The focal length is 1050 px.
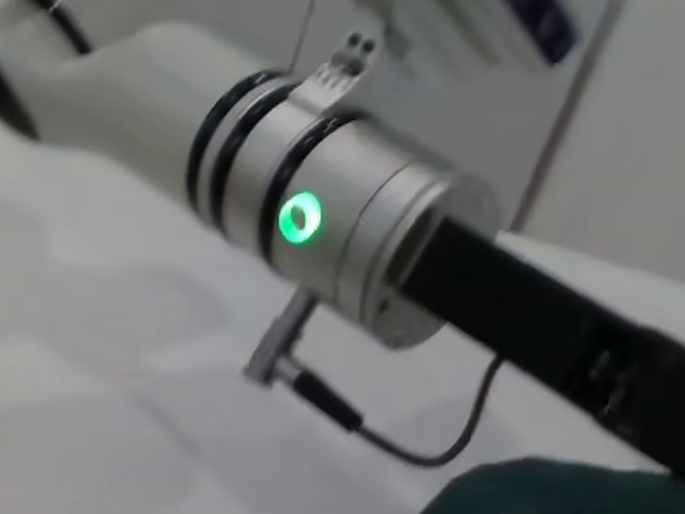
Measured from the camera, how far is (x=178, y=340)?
499mm

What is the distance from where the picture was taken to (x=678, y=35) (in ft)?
3.20

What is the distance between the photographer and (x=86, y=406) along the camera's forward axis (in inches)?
17.56

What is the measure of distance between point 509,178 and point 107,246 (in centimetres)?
80.8

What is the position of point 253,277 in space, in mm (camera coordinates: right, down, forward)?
(-47, 11, 562)

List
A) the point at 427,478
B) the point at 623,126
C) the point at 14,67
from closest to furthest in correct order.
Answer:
the point at 14,67
the point at 427,478
the point at 623,126

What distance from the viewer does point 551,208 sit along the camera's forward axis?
119.2cm

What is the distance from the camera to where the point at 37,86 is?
34.1 cm

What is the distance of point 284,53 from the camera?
4.150 ft

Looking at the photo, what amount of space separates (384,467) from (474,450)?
0.183 ft

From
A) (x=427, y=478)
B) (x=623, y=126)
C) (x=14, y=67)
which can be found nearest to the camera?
(x=14, y=67)

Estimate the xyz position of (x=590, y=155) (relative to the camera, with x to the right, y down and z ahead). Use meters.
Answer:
(0.265, -0.108, 1.122)

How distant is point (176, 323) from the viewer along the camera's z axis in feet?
1.67

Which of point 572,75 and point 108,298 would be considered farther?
point 572,75

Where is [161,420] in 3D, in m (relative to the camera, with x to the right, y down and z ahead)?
(-0.077, 0.069, 0.454)

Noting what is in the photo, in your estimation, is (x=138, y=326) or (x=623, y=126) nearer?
(x=138, y=326)

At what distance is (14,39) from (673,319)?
48.0 centimetres

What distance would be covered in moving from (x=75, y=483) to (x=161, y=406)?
5.8cm

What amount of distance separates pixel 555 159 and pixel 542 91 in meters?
0.08

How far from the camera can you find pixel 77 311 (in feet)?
1.62

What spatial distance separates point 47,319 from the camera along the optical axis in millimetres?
481

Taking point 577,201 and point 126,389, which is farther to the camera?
point 577,201

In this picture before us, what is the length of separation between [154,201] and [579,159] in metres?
0.67
